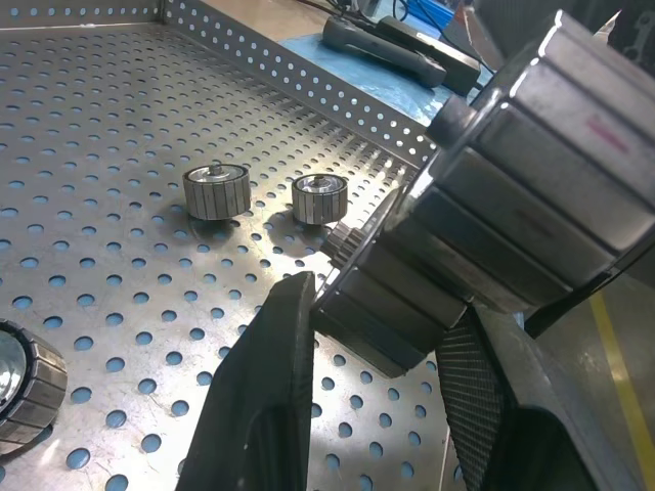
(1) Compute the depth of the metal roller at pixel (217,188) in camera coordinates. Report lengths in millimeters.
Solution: The photo places the metal roller at pixel (217,188) at a depth of 200 mm.
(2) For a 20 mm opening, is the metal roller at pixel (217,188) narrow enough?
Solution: No
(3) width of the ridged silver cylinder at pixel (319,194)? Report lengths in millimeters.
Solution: To grasp the ridged silver cylinder at pixel (319,194), the gripper must open about 33 mm.
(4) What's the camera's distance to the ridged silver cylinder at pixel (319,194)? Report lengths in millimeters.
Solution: In this image, the depth of the ridged silver cylinder at pixel (319,194) is roughly 229 mm.
